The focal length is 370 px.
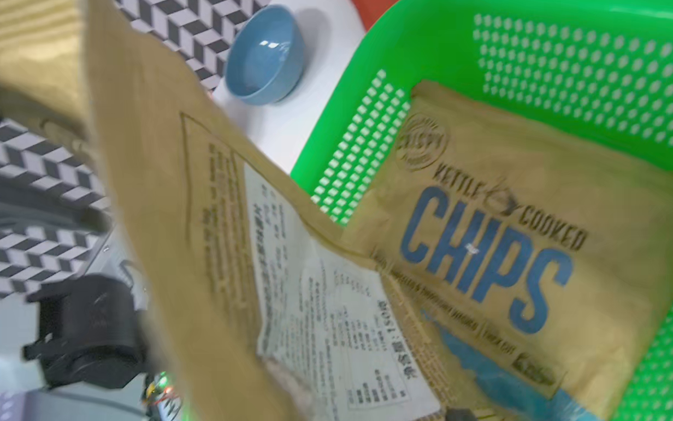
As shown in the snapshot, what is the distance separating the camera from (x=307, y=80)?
1.453 feet

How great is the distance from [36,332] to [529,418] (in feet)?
1.223

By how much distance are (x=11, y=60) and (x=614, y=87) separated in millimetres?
270

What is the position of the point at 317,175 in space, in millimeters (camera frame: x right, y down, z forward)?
(-13, -25, 285)

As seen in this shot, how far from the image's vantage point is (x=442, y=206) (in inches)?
10.08

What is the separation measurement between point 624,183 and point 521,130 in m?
0.069

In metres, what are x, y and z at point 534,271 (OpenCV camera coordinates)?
(0.122, 0.035, 0.218)

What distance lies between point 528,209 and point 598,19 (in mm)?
104

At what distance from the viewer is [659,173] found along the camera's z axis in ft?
0.691

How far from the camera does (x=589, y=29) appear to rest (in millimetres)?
192

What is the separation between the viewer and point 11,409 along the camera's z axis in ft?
1.979

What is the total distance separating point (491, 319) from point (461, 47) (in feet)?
0.584

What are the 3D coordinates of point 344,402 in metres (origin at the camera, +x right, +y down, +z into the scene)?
(0.003, 0.049, 0.100)

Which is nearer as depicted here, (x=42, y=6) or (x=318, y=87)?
(x=42, y=6)

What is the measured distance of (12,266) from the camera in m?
0.602

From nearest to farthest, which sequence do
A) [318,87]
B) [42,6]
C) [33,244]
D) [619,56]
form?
[42,6] → [619,56] → [318,87] → [33,244]

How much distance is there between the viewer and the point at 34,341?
12.14 inches

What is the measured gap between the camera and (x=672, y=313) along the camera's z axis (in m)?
0.187

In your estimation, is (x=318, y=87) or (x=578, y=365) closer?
(x=578, y=365)

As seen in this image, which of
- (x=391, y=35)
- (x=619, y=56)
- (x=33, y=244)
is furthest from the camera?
(x=33, y=244)

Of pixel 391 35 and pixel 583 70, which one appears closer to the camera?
pixel 583 70

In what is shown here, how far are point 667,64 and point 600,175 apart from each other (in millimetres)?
66

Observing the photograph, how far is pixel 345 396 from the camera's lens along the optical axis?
0.102 metres
